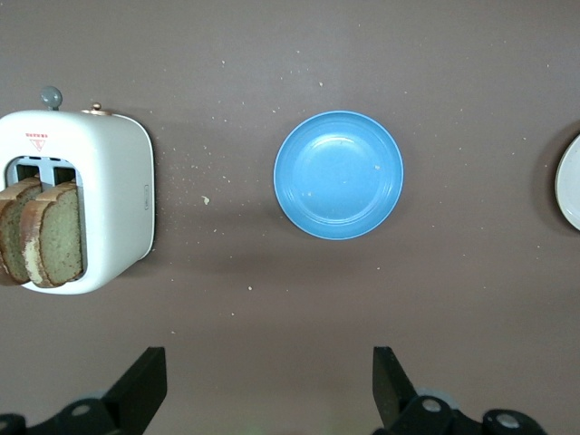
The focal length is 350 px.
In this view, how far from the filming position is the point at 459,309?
0.621 m

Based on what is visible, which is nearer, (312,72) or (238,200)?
(312,72)

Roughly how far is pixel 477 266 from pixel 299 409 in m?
0.419

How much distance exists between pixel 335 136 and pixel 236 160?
159 mm

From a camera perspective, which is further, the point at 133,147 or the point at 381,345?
the point at 381,345

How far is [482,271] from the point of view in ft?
1.981

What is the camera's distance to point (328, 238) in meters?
0.565

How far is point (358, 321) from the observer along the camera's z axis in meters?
0.624

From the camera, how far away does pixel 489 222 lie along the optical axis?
58.3cm

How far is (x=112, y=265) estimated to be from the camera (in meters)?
0.446

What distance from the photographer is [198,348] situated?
0.634m

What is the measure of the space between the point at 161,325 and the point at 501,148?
0.644 m

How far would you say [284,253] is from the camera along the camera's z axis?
0.592 meters

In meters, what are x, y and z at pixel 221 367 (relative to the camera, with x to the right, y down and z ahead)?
(-0.132, 0.269, 0.644)

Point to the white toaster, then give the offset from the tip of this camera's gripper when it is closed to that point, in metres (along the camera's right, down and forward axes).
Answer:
(100, 200), offset (-0.216, -0.087, 0.246)

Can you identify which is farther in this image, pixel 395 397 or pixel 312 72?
pixel 312 72

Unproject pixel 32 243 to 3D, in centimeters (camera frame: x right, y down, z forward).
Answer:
(-25.7, 2.2, 34.2)

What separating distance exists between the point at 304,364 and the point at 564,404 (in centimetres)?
50.6
